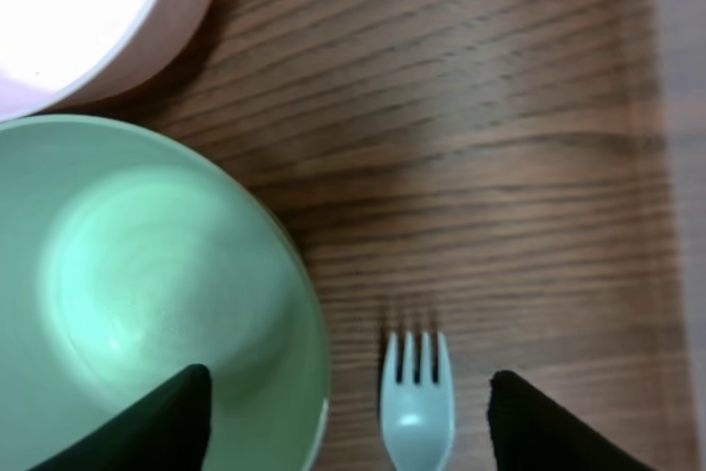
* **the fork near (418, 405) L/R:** right
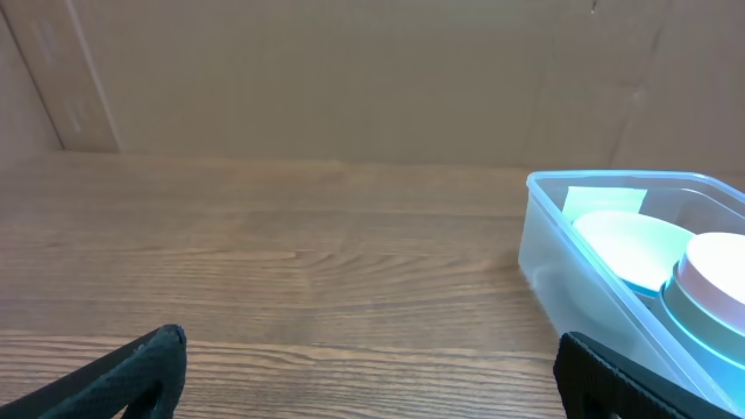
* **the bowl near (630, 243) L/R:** right
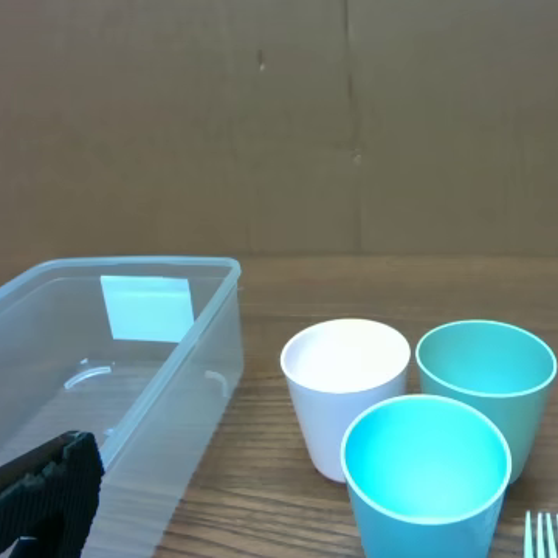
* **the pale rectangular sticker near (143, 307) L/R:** left
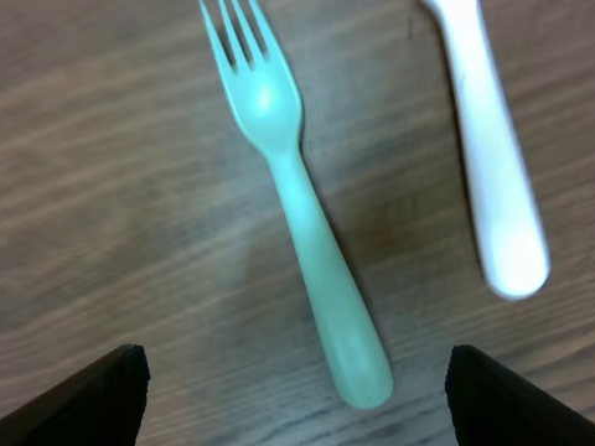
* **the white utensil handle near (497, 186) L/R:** right
